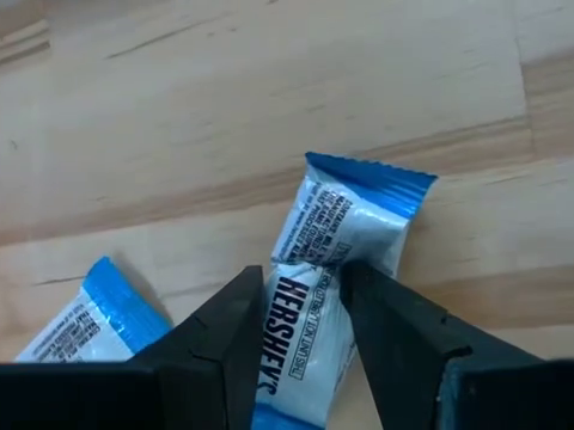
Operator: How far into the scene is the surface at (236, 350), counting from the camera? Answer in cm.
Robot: around 6.5 cm
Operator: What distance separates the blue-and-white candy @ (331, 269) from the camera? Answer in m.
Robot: around 0.099 m
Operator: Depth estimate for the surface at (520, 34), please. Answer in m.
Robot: around 0.098 m
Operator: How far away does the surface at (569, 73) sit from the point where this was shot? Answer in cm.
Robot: around 9.6 cm
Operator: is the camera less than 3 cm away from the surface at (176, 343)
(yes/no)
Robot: no
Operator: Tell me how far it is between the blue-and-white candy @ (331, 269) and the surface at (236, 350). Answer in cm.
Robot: around 4.1 cm
